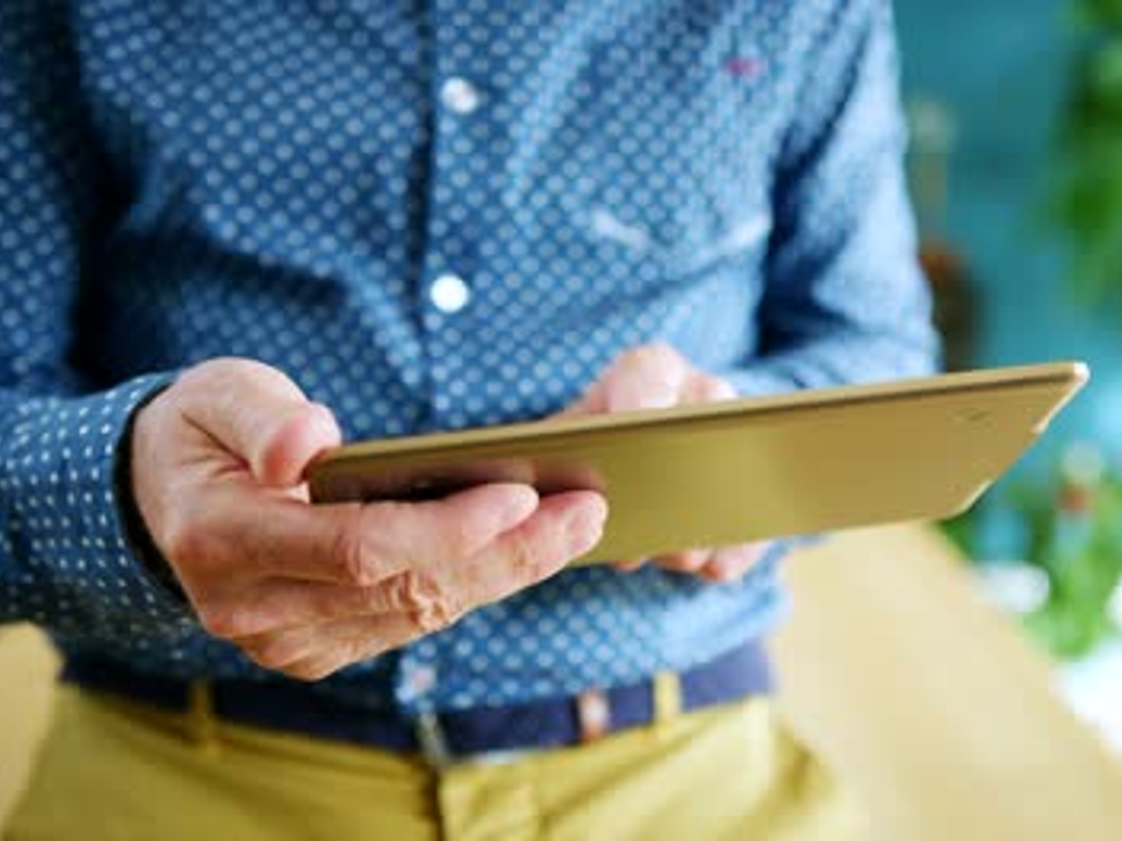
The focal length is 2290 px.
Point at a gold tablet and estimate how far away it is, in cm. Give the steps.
Location: (737, 460)
Edges: (310, 492), (1043, 428)
Size in pixels = √((1043 − 310)² + (492 − 428)²) = 736 px
Physical size ≈ 22.5 cm
Depth = focal length × physical size ÷ size in pixels = 2290 × 22.5 ÷ 736 = 70.0 cm
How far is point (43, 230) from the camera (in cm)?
86.8
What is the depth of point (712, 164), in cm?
90.2
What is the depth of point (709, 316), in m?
0.921
